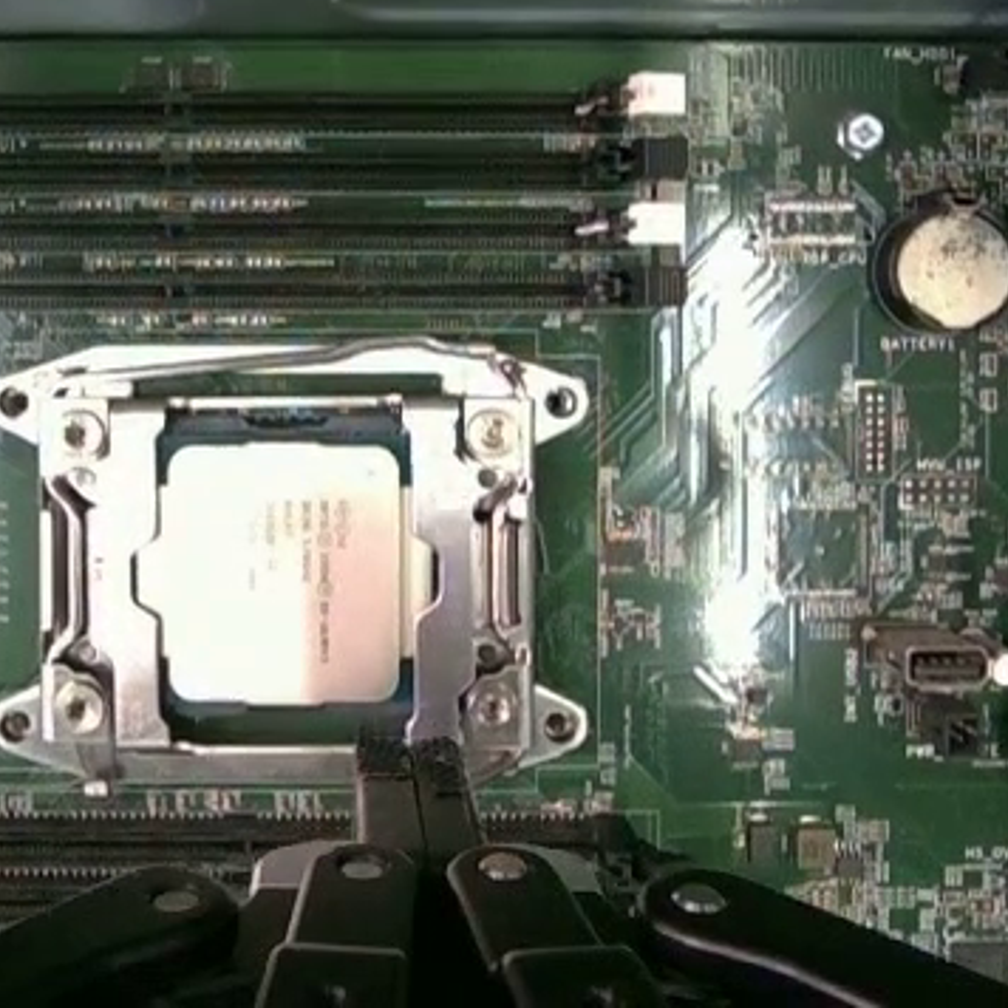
the cpu cover at pixel <86, 556> camera depth = 189 mm.
breadth of the coin battery at pixel <941, 261> = 23 mm.
the coin battery at pixel <941, 261> distance from viewpoint = 188 mm.
Euclidean the cpu cover at pixel <86, 556>–the coin battery at pixel <941, 261> = 153 mm.
